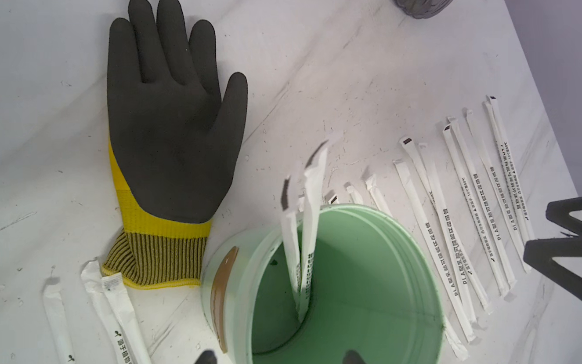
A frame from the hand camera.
Q1. What's the distance from my viewpoint to the point at [564, 75]? Use cm.
A1. approximately 52.8 centimetres

Q2. What's the distance from my viewpoint to the point at [89, 298]? Use cm.
A2. approximately 22.1 centimetres

Q3. What's the distance from my viewpoint to the point at [228, 44]? Use cm.
A3. approximately 31.1 centimetres

Q4. What's the distance from my viewpoint to the point at [251, 33]? Use cm.
A4. approximately 32.5 centimetres

Q5. What's the distance from my viewpoint to the point at [369, 235]? Use cm.
A5. approximately 17.6 centimetres

